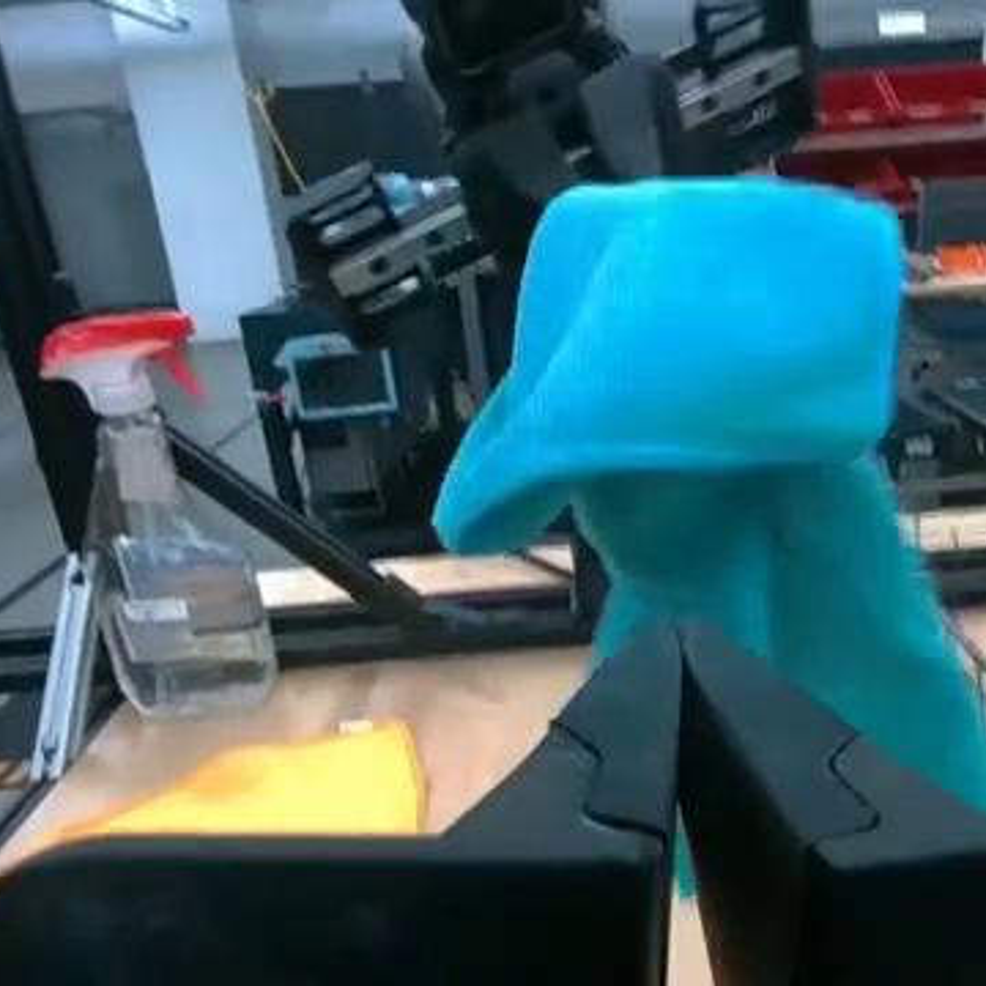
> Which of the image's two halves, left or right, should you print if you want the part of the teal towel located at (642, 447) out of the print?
Left.
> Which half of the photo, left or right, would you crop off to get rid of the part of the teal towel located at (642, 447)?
Right.
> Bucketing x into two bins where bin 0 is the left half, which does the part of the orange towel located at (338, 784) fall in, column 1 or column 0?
Column 0.
